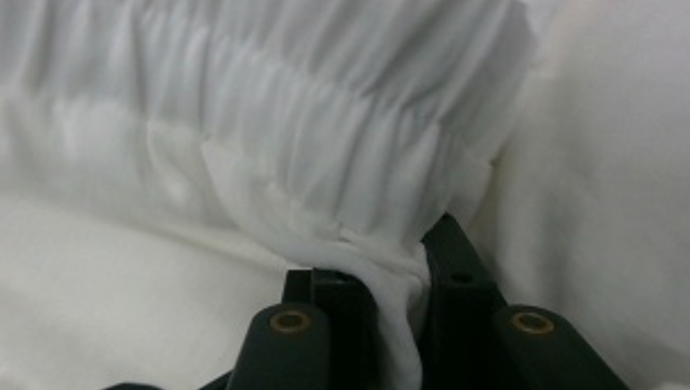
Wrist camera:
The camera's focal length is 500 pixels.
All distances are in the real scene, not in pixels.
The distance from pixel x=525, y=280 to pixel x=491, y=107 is 0.043 meters.
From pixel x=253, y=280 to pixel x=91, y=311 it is 0.040 meters.
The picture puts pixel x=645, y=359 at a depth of 0.096 meters.
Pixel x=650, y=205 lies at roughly 0.110 meters from the camera.
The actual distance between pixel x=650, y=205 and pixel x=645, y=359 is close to 0.034 meters.
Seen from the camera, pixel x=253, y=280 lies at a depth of 0.118 meters.
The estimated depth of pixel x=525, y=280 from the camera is 0.117 meters.
